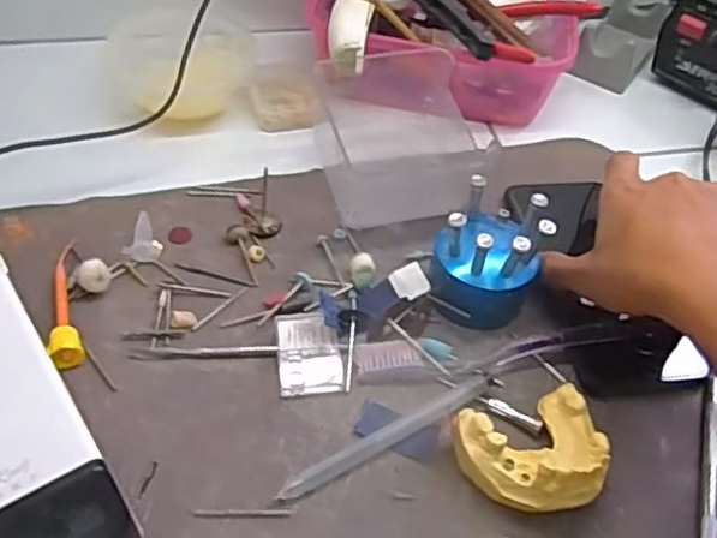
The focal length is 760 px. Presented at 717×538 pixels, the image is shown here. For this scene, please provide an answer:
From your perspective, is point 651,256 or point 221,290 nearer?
point 651,256

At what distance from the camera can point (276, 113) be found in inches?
21.23

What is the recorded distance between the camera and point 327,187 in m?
0.500

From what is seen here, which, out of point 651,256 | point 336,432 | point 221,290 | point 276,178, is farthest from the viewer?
point 276,178

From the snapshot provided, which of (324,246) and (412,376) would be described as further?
(324,246)

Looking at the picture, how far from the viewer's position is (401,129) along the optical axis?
1.798 ft

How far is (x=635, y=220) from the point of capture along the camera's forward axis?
376mm

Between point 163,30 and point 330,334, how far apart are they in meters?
0.272

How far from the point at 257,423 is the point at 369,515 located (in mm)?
73

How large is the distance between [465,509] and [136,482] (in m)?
0.156

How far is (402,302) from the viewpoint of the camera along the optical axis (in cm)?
41.5

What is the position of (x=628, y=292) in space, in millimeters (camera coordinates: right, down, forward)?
(126, 11, 355)

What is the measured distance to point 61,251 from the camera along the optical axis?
44.5cm

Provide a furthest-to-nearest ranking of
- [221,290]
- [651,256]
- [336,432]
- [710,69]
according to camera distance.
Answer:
1. [710,69]
2. [221,290]
3. [336,432]
4. [651,256]

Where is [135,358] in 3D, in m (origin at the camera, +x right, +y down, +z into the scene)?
(-0.118, 0.047, 0.402)

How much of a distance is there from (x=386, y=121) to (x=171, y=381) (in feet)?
0.817

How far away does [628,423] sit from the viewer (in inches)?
16.00

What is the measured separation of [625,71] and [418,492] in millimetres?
393

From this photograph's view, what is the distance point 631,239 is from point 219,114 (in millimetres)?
307

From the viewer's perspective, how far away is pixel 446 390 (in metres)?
0.402

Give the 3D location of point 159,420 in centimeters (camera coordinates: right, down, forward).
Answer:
(-10.0, 7.6, 38.0)

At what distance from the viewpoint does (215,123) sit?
0.535 metres

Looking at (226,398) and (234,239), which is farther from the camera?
(234,239)
